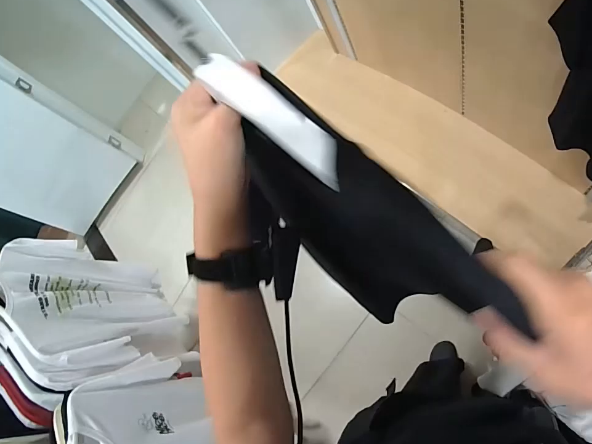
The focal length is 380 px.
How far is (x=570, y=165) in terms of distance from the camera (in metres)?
1.127

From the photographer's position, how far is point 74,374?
2.461ft

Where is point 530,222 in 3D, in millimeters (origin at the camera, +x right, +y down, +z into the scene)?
(861, -19, 1215)

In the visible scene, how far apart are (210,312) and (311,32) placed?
1.756 m

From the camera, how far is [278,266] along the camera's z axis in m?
0.363

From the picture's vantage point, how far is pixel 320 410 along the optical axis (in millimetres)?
1439

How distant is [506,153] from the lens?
1.269 m

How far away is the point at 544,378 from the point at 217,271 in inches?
10.45

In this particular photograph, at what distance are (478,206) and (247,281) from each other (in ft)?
3.718

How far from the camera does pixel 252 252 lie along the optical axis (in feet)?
1.145

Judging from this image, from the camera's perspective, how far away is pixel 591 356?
13.9 centimetres

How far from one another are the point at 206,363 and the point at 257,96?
0.234 m

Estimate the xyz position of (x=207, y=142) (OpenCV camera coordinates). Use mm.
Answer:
(-72, -63, 292)

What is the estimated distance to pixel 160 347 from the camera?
107.4 centimetres

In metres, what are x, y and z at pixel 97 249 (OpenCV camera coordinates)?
(-1.362, 0.130, 2.306)

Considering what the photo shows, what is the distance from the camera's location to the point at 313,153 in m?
0.213
